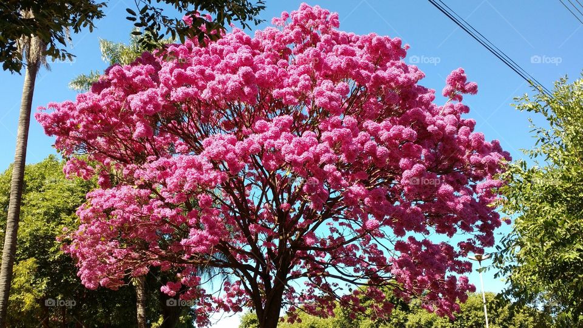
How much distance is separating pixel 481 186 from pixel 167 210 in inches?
274

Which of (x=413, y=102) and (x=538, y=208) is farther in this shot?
(x=413, y=102)

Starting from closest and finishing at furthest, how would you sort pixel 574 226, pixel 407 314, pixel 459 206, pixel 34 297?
pixel 574 226, pixel 459 206, pixel 34 297, pixel 407 314

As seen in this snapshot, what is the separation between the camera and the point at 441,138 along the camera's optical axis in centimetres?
1000

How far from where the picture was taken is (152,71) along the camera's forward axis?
10.5m

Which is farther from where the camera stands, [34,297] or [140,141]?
[34,297]

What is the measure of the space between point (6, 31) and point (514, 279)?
29.9 feet

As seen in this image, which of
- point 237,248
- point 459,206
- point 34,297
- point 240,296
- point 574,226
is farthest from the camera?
point 34,297

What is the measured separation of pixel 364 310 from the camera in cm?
1212

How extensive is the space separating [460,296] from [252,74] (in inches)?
274

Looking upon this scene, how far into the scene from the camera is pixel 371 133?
9.29m

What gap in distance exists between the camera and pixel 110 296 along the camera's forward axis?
22.5 meters

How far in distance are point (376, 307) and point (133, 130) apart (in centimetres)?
802

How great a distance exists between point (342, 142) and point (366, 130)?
1332 millimetres

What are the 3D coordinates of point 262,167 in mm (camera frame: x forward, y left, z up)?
(10539, 688, -80)

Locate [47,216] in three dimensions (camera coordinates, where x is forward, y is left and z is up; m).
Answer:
(20.16, 11.16, -2.40)

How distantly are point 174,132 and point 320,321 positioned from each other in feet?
112

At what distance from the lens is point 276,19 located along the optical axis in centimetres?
1142

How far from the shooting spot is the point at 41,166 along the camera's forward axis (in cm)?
2538

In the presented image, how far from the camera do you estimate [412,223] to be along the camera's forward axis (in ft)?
28.8

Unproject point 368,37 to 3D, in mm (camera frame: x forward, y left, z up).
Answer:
(10617, -1861, 3029)

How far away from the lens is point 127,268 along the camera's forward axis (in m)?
10.6

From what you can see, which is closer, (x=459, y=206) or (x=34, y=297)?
(x=459, y=206)
